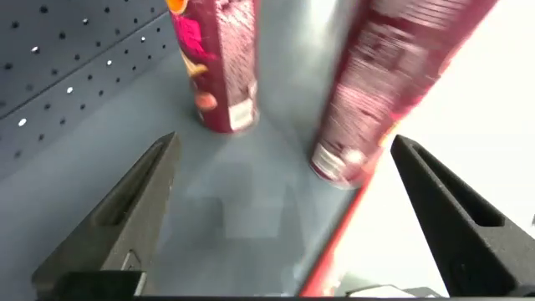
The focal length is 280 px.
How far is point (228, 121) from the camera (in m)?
0.289
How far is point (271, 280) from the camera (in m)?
0.232
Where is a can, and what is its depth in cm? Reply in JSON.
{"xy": [407, 36], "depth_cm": 14.3}
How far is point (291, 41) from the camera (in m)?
0.400
